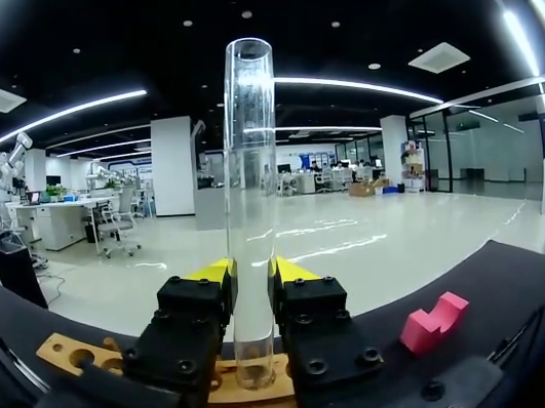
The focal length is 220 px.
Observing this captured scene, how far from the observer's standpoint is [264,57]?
3.39 inches

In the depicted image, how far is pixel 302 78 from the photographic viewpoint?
355.7 cm

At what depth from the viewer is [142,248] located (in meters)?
2.629

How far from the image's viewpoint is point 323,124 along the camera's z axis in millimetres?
5142

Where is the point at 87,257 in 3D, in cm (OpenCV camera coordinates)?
(-242.4, 81.1, 205.1)

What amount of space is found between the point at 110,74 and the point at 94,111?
60.77 inches

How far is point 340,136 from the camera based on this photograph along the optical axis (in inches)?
220.43

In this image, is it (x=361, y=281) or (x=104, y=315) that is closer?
(x=104, y=315)

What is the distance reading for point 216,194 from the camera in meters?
3.602

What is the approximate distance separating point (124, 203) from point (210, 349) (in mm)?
3272

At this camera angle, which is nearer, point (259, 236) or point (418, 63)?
point (259, 236)

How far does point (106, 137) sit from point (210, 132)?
3162mm

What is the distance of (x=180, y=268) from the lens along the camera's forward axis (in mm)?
2154

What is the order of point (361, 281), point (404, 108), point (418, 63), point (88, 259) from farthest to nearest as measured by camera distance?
point (404, 108) → point (418, 63) → point (88, 259) → point (361, 281)

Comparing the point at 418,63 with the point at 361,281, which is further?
the point at 418,63

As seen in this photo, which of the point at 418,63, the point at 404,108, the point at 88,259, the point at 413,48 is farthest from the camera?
the point at 404,108

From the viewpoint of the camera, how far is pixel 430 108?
442.0cm

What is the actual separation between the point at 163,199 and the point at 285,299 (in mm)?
5164

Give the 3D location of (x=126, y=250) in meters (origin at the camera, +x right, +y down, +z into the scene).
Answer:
(-1.951, 0.691, 2.424)

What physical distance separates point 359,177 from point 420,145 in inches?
83.23

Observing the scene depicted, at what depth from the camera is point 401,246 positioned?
2.309 metres

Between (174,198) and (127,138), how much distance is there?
2342 mm

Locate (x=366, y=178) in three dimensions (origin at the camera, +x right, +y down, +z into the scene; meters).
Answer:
(2.702, -0.665, 5.766)
